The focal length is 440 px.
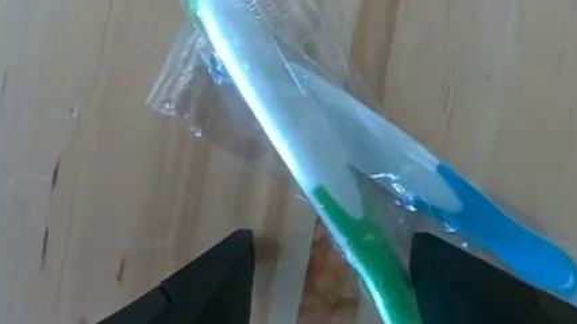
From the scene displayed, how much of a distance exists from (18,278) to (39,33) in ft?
0.187

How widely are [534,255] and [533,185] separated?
0.83 inches

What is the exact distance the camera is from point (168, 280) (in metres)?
0.077

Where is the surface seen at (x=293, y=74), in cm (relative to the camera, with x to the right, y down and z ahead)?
(0.1, -2.0, 10.2)

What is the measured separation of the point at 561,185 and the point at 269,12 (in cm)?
9.2

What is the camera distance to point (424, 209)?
10.7cm

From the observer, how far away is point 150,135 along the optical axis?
0.105 m

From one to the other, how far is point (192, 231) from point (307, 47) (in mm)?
53

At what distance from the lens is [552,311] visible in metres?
0.065

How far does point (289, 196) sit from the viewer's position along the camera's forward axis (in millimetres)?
109

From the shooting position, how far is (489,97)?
0.118 m

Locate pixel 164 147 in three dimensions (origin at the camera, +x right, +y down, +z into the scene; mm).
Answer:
(-30, -3, 105)

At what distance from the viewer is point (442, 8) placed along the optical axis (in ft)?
0.381

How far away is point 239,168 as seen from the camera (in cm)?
10.8

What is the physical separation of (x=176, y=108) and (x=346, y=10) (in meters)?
0.049

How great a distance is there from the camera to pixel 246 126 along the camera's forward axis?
107 mm

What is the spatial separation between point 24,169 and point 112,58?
0.033 m

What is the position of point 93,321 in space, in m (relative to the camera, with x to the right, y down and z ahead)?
(-0.046, 0.038, 0.102)
